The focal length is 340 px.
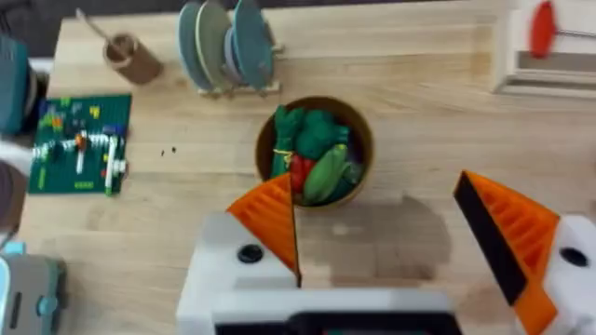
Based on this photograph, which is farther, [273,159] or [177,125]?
[177,125]

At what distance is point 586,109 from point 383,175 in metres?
0.276

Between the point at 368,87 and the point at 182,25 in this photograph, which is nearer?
the point at 182,25

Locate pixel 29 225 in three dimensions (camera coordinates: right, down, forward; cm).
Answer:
(-42.3, 8.7, 53.8)

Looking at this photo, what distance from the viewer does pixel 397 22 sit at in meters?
0.512

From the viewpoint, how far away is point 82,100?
1.851 ft

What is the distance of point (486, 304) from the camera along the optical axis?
41.6 centimetres

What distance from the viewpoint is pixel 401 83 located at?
0.492m

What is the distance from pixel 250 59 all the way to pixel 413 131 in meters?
0.243

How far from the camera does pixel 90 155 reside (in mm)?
539

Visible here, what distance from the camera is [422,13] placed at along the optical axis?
1.669ft

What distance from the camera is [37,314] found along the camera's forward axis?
462 mm

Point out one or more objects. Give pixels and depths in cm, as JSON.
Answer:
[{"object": "wooden cup", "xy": [133, 58], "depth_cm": 50.4}]

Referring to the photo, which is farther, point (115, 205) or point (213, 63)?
point (115, 205)

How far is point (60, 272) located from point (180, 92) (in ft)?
1.080

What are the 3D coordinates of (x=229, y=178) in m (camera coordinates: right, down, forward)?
(-0.098, 0.011, 0.503)

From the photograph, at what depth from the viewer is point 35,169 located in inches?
21.72
